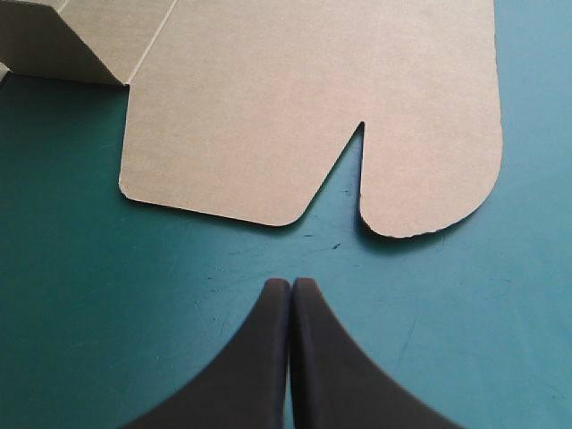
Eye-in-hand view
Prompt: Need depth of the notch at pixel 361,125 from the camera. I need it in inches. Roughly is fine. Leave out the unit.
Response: 12

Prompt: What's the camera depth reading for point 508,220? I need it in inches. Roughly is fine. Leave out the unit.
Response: 10

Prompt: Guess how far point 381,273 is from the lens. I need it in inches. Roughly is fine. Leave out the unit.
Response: 10

